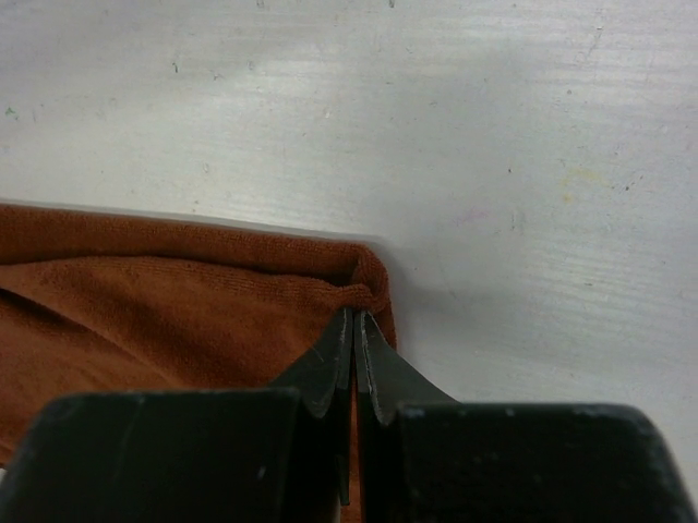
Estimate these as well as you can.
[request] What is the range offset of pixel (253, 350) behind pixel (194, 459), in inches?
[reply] about 5.9 inches
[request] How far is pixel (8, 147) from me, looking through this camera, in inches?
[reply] about 7.4 inches
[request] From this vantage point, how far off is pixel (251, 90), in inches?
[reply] about 6.0 inches
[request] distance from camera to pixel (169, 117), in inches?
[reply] about 6.4 inches
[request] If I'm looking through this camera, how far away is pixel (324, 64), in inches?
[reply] about 5.6 inches
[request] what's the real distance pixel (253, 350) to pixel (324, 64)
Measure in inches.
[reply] about 4.5 inches
